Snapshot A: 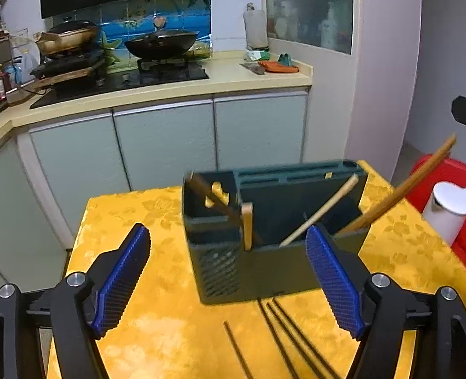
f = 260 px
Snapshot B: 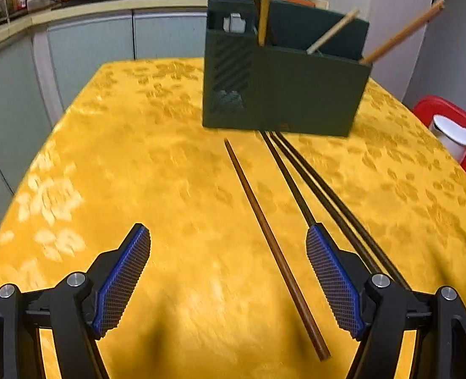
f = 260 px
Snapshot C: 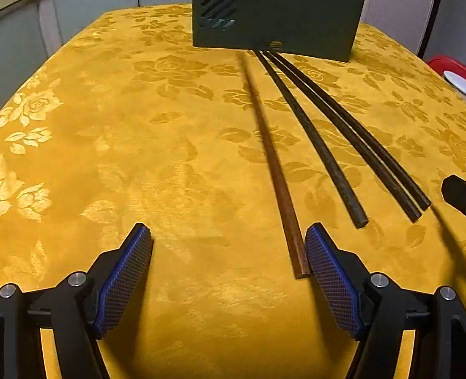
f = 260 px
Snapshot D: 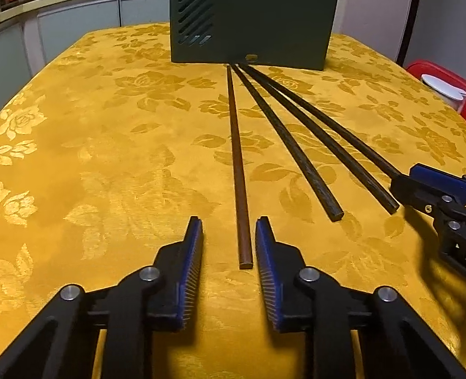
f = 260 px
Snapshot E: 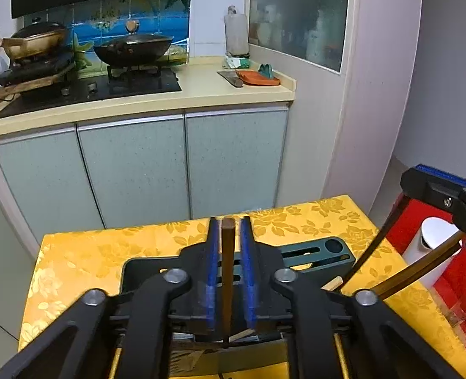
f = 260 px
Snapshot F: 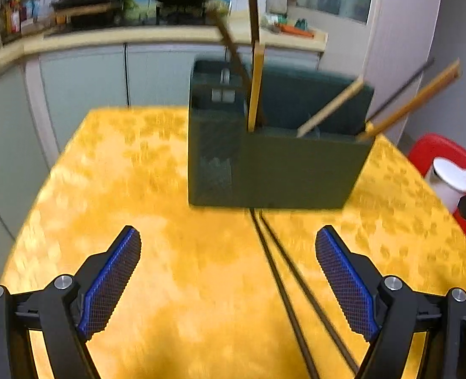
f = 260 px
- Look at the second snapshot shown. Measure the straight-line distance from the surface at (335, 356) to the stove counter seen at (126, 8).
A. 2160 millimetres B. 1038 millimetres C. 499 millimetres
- B.
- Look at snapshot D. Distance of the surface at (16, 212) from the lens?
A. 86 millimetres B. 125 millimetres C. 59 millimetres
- B.
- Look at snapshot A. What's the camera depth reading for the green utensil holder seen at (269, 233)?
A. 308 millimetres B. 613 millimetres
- A.
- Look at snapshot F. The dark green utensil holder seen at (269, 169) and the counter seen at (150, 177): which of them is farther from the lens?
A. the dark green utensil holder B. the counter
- B.
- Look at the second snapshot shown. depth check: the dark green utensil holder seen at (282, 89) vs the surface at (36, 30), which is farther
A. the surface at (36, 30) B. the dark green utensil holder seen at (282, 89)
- A.
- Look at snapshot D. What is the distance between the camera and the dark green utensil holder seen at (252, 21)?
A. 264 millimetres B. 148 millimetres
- A.
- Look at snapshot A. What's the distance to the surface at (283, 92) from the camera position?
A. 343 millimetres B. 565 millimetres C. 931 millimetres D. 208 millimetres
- C.
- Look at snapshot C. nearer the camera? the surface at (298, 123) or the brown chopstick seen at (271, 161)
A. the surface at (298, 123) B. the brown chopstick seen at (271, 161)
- B.
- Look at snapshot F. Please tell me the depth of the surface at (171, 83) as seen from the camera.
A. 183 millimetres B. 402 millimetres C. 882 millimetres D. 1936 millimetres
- C.
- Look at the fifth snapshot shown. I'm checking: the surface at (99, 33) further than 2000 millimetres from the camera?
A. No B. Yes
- A.
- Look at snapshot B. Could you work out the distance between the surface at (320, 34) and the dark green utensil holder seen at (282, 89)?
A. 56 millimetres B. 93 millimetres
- B.
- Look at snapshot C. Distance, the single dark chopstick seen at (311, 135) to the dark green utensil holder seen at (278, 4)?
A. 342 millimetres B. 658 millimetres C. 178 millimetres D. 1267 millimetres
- C.
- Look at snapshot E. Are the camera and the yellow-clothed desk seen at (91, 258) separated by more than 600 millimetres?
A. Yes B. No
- B.
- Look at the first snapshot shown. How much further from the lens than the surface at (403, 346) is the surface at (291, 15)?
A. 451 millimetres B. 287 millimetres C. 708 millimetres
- C.
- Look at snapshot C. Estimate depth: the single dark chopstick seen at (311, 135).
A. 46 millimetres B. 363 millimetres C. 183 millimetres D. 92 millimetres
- C.
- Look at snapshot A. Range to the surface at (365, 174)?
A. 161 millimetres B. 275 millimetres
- B.
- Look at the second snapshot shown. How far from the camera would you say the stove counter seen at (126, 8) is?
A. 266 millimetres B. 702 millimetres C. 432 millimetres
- B.
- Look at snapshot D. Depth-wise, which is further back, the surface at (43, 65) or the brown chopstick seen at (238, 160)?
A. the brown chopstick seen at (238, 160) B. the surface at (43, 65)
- B.
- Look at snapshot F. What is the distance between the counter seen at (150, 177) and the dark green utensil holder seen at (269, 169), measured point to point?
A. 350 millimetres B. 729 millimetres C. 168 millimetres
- C.
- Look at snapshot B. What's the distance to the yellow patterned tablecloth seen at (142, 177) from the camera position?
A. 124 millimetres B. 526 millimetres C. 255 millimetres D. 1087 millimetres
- C.
